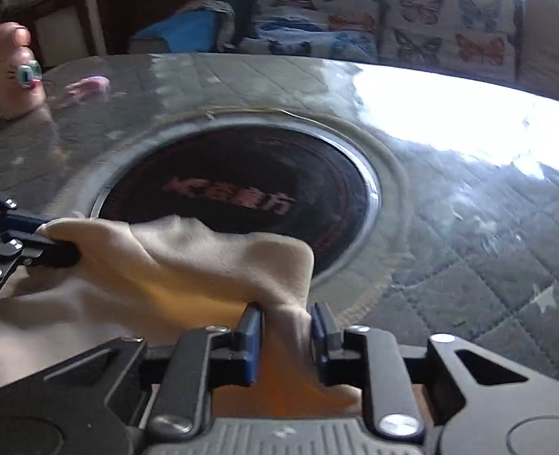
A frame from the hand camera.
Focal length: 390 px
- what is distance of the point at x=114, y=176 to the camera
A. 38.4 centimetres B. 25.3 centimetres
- A.
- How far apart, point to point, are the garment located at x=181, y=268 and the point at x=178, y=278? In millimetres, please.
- 5 millimetres
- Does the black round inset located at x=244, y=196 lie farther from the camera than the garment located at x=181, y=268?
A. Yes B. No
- A.
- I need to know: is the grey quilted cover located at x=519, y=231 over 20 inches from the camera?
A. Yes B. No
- B.
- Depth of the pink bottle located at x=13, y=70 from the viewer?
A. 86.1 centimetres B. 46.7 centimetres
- B.
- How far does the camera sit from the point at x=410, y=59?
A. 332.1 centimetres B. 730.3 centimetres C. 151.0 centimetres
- C.
